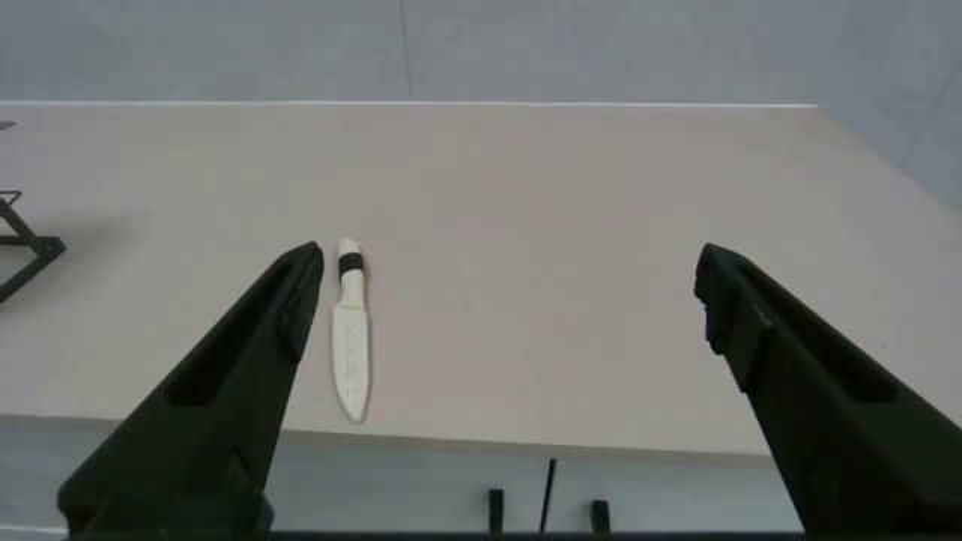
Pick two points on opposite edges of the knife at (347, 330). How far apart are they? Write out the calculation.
Real span ≈ 2.9 cm
Opposite edges: (330, 331), (368, 329)
Span in pixels = √((368 - 330)² + (331 - 329)²) = 38 px
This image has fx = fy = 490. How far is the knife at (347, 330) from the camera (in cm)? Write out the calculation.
Depth = focal length · real span / span in pixels = 490 · 2.9 / 38 = 37.4 cm
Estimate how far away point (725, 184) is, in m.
0.536
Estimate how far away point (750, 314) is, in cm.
9.9
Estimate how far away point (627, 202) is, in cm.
51.0
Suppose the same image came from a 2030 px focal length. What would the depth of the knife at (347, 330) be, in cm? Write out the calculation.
Depth = focal length · real span / span in pixels = 2030 · 2.9 / 38 = 154.9 cm
